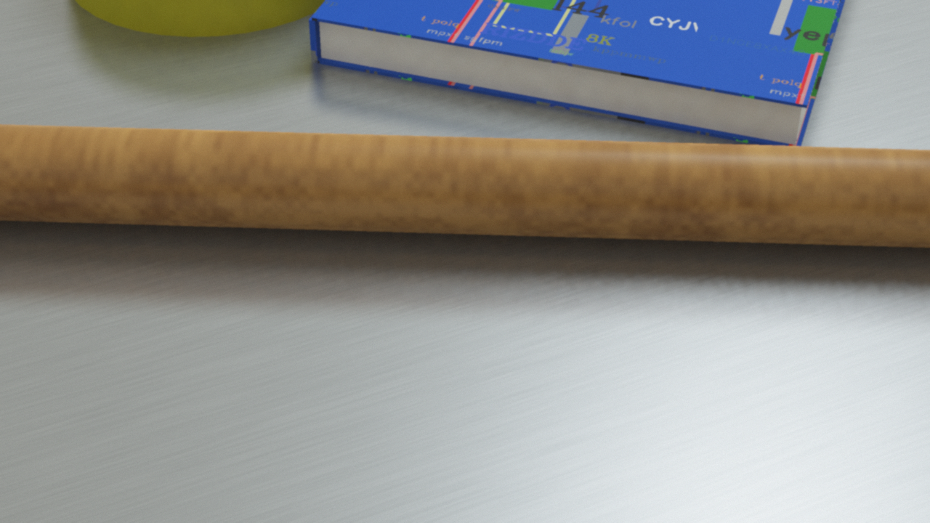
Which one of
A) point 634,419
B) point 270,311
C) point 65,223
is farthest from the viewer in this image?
point 65,223

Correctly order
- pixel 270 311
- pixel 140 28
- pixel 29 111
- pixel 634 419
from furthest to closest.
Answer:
pixel 140 28
pixel 29 111
pixel 270 311
pixel 634 419

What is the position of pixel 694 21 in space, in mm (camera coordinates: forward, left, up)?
(455, -69, 72)

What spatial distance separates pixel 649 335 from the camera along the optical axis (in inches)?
14.43

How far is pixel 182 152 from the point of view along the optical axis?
1.259ft

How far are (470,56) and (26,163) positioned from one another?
134 millimetres

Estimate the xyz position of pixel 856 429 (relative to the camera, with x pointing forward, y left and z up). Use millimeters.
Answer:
(342, -88, -38)

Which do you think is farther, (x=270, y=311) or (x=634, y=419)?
(x=270, y=311)

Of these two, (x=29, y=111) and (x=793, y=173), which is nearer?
(x=793, y=173)

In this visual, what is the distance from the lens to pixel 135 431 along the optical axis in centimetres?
34.0

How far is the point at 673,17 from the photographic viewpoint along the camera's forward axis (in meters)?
0.457

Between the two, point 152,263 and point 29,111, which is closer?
point 152,263

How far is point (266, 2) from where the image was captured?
1.563ft

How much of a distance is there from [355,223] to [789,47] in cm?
14.4

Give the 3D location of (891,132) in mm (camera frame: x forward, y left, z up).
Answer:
(437, -122, 37)

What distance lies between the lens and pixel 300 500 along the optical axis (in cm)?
32.4

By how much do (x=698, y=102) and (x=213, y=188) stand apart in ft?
0.463

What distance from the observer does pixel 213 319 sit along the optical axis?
37.0 centimetres

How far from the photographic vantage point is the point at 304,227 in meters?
0.392

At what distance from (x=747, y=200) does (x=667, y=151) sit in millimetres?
24

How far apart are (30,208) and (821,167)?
0.200 m

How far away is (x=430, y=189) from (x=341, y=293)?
0.034 meters

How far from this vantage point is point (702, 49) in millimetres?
442
